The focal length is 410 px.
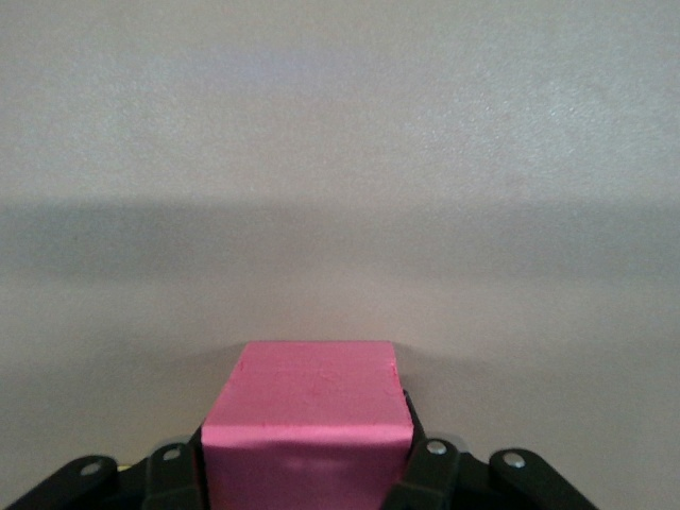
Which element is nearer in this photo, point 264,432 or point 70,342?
point 264,432

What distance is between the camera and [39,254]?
16.6 centimetres

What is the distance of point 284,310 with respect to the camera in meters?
0.167

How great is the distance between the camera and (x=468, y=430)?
0.583ft

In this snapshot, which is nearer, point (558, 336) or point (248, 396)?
point (248, 396)

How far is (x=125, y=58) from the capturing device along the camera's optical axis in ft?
0.499

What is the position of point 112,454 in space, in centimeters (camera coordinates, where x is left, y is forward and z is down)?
(10.3, 18.2, 8.8)

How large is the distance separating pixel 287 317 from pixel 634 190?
14.6 cm

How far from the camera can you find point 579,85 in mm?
152

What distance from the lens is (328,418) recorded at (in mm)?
115

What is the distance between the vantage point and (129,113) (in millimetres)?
155

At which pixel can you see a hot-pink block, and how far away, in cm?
(308,408), 11.9 cm

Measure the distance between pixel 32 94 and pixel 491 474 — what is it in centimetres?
20.2

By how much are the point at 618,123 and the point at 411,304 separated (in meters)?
0.105

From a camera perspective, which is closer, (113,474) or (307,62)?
(113,474)

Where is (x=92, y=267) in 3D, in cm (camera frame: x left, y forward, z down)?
(10.2, 16.6, 0.4)

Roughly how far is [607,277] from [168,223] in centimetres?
17.8

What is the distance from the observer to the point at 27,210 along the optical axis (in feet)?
0.534
